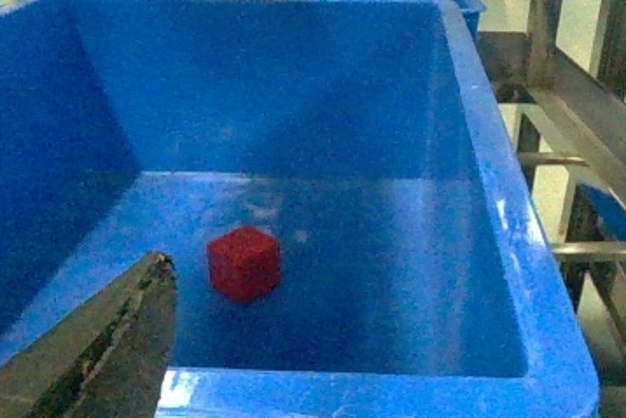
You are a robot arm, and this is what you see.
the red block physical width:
5 cm
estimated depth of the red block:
47 cm
